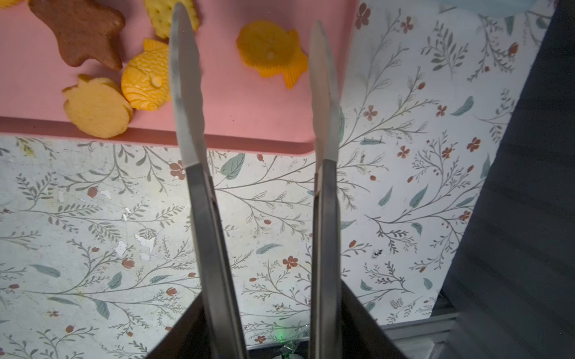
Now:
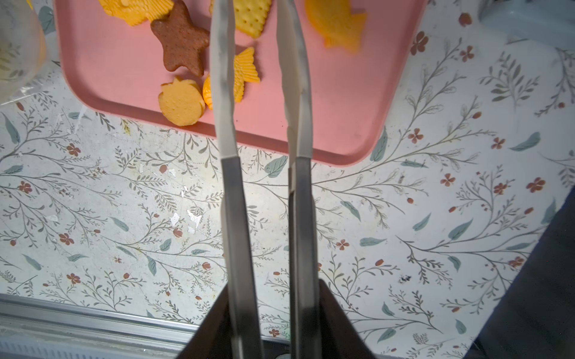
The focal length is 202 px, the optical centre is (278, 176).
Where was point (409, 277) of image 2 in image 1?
[380, 251]
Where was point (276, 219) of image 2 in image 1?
[243, 224]
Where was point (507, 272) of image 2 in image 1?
[459, 226]
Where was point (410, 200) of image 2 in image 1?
[372, 178]
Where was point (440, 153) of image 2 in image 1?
[394, 127]
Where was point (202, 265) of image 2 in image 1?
[166, 292]
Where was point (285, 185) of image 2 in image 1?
[248, 185]
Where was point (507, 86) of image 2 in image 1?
[444, 55]
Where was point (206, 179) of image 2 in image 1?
[152, 195]
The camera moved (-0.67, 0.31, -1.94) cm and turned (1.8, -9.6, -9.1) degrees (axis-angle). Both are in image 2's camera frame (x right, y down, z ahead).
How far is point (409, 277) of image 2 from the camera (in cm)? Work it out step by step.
Same point in image 1: (380, 251)
Lens distortion: small, but non-square pixels can throw off triangulation
Estimated depth ~ 26.1 cm
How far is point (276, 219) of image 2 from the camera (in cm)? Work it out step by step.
Same point in image 1: (243, 224)
Lens distortion: small
With the camera's turn undone = (243, 224) rotated by (-1.8, 9.6, 9.1) degrees = (269, 226)
Disparity in x = 269 - 276 = -7 px, too small to triangulate
Estimated depth ~ 24.4 cm
